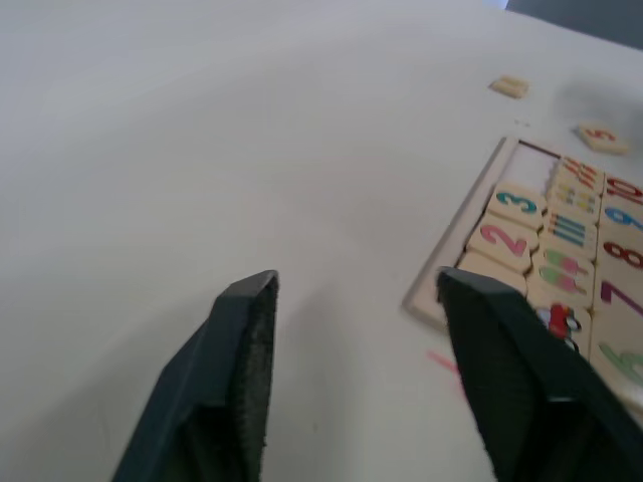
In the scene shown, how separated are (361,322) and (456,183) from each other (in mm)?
122

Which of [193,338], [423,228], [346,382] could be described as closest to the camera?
[193,338]

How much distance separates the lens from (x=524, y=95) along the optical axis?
359 millimetres

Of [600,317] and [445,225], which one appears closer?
[600,317]

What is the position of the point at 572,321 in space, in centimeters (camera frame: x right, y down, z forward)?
(10.1, 3.3, 15.8)

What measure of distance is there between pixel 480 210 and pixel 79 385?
0.19 meters

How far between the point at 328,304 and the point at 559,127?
28.2 centimetres

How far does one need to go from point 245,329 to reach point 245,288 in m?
0.01

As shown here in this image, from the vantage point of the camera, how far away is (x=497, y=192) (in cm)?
22.1

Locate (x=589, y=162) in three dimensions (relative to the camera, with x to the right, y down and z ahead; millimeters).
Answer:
(194, -56, 283)

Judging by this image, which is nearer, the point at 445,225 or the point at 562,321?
the point at 562,321

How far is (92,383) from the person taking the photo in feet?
0.38

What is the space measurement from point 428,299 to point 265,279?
92mm

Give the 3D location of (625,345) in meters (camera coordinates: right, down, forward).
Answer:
(0.119, 0.042, 0.153)

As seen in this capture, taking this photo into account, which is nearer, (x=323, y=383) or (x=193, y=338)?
(x=193, y=338)

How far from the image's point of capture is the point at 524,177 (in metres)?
0.25

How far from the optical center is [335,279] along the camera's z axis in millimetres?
160

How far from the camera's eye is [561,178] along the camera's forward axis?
246 millimetres

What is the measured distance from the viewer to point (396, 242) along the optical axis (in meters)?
0.18

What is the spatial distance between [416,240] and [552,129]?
21.2cm

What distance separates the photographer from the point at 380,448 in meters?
0.12

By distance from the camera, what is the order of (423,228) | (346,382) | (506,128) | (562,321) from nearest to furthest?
1. (346,382)
2. (562,321)
3. (423,228)
4. (506,128)

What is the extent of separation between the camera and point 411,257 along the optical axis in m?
0.18
